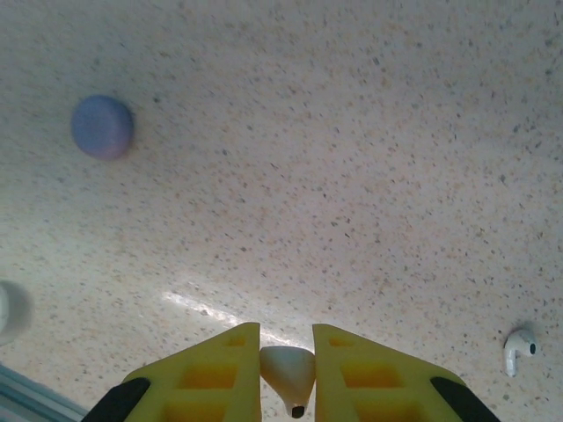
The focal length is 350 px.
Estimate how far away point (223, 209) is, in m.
0.263
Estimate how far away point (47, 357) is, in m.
0.315
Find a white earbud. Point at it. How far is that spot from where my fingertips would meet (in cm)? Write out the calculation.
Where the fingertips would meet: pixel (287, 342), depth ≈ 9.3 cm
White earbud: pixel (521, 342), depth ≈ 21.1 cm
Ahead = object depth - fingertip depth = 21.1 - 9.3 = 11.8 cm
Right of the fingertips ≈ 14.7 cm
Down from the fingertips ≈ 4.5 cm
Total distance = sqrt(ahead^2 + right^2 + down^2) = sqrt(11.8^2 + 14.7^2 + 4.5^2) = 19.4 cm
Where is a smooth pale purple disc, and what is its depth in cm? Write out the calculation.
Location: (102, 122)
Opposite edges: (72, 117), (131, 136)
Size in pixels = sqrt((131 - 72)^2 + (136 - 117)^2) = 62 px
Actual size ≈ 4.8 cm
Distance from the camera = focal length * actual size / size in pixels = 350 * 4.8 / 62 = 27.1 cm
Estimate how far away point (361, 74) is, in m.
0.233
